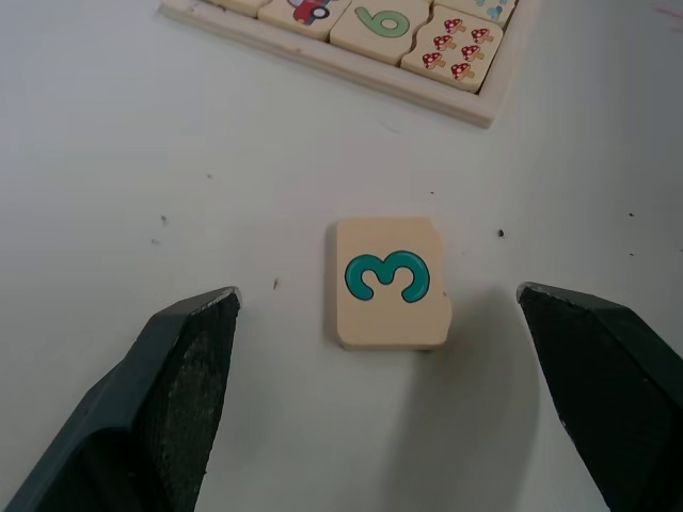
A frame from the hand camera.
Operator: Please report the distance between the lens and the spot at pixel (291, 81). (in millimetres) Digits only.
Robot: 136
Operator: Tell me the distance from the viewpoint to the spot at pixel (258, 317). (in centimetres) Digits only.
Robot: 10.0
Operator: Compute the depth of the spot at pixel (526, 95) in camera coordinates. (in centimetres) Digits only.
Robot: 14.1
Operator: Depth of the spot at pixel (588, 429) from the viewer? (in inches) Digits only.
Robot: 2.9
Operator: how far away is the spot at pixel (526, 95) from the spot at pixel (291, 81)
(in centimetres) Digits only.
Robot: 7.9
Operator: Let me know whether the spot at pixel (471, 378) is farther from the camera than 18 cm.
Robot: no
